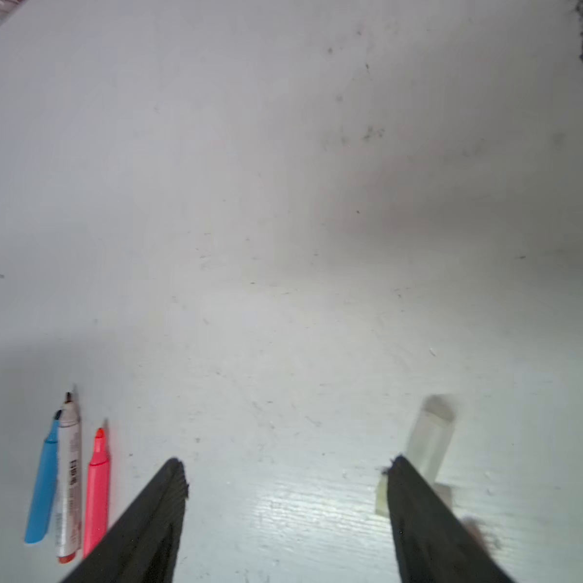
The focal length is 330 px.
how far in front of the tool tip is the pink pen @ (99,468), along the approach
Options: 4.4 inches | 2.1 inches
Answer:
4.4 inches
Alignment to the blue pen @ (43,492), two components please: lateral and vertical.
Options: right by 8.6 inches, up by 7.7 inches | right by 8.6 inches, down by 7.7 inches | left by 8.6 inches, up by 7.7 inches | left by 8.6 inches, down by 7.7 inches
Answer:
left by 8.6 inches, down by 7.7 inches
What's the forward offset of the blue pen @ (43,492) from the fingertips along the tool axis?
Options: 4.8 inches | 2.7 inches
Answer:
4.8 inches
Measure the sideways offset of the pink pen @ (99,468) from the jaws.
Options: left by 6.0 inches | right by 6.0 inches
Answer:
left by 6.0 inches
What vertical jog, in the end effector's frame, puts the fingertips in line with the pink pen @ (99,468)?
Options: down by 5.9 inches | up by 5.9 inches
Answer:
down by 5.9 inches
